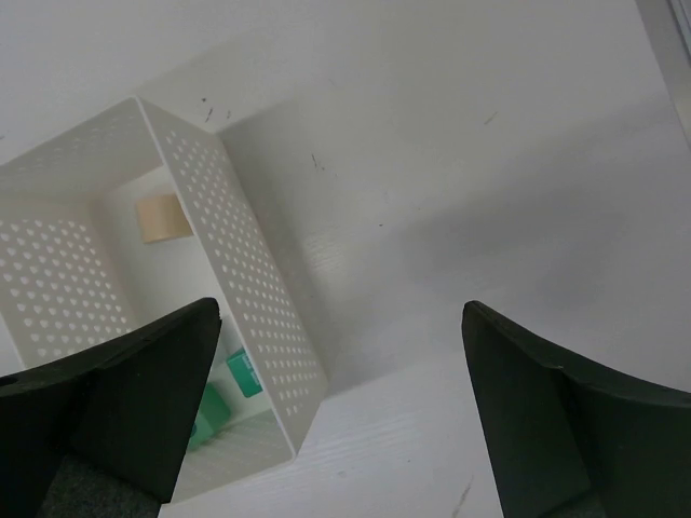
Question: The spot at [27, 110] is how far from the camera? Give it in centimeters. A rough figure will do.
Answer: 32 centimeters

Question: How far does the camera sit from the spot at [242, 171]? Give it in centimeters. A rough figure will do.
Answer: 30 centimeters

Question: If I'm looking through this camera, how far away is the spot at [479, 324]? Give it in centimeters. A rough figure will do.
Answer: 13 centimeters

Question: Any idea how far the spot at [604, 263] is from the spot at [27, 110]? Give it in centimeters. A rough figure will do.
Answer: 43 centimeters

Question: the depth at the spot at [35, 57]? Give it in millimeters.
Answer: 316 millimeters

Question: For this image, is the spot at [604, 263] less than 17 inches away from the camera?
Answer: yes

